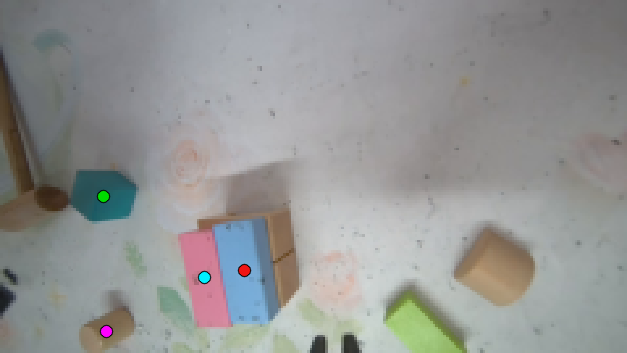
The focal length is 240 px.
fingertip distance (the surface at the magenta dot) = 0.252 metres
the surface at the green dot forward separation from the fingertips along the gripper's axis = 0.121 metres
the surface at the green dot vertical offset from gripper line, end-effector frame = up: 0.010 metres
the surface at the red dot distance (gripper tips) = 0.076 metres
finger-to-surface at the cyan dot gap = 0.103 metres
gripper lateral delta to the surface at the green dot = left: 0.187 metres
